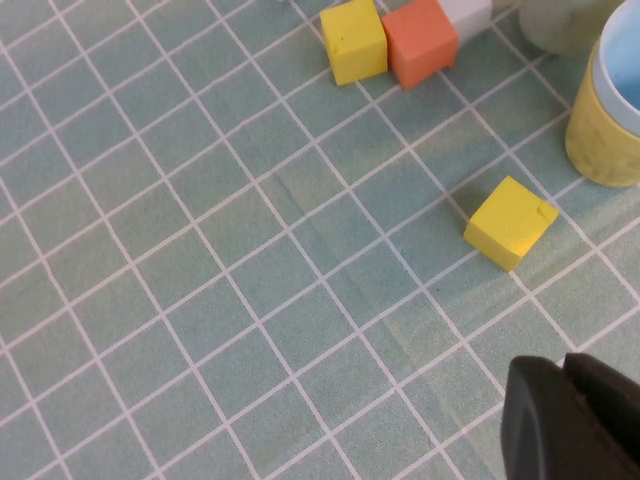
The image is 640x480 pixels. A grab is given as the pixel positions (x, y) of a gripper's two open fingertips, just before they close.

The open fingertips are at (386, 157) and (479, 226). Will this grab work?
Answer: No

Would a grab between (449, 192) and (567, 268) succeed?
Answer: Yes

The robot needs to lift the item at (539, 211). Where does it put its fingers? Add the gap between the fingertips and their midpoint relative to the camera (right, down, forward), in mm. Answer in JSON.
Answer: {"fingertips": [[465, 202], [547, 260]], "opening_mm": 57, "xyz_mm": [108, -9, 358]}

